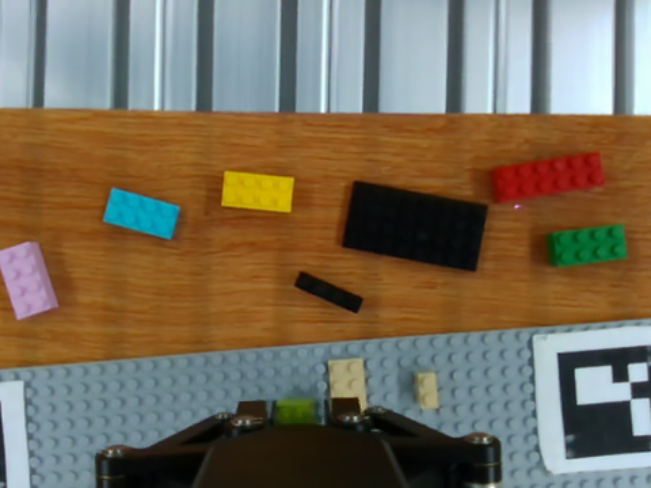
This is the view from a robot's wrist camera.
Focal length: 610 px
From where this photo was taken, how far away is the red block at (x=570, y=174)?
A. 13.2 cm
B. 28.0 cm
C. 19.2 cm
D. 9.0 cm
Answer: B
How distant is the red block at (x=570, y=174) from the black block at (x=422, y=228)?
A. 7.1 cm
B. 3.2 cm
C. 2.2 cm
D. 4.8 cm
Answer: A
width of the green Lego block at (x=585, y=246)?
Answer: 1.6 cm
